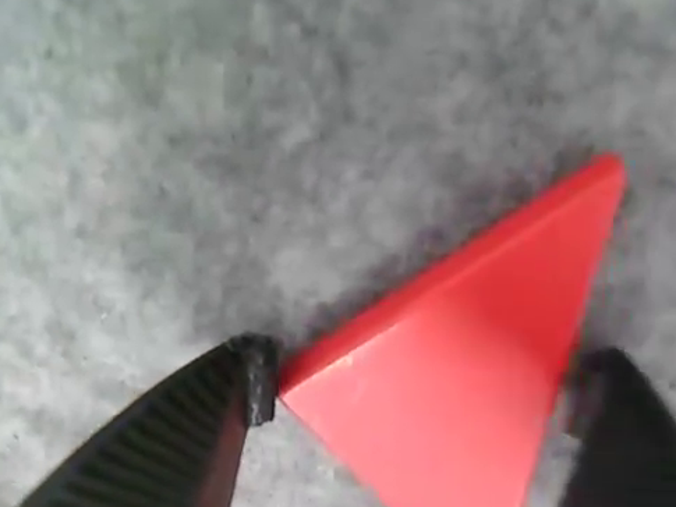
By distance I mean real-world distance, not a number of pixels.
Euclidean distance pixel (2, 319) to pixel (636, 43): 12 cm
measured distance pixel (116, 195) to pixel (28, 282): 3 cm
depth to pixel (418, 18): 9 cm
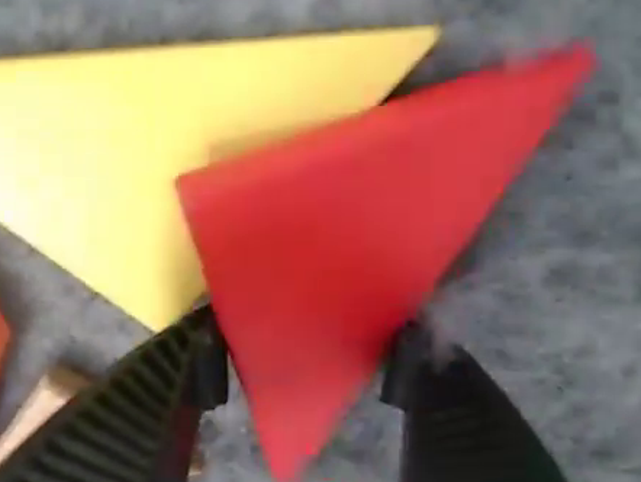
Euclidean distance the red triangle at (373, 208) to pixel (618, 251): 5 cm
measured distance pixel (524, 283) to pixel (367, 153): 4 cm
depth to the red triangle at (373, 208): 11 cm
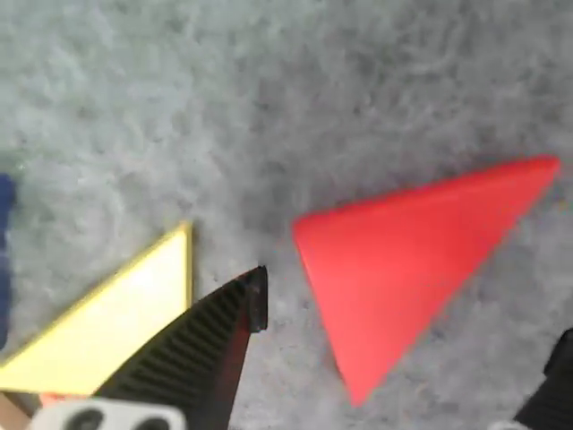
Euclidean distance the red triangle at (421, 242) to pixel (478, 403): 7 cm
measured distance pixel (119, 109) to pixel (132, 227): 3 cm
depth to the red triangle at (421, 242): 12 cm
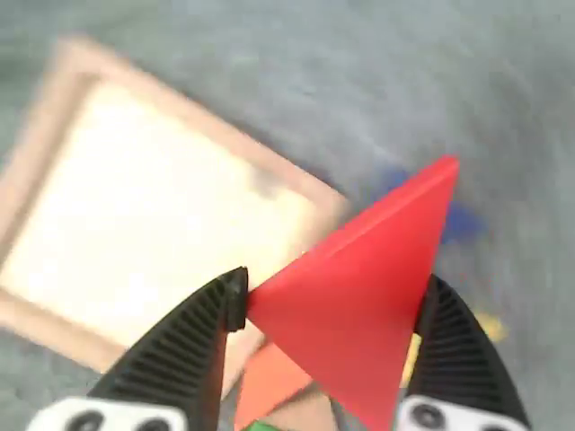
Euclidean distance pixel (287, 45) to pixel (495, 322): 17 cm
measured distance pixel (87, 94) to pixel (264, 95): 7 cm
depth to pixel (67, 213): 18 cm
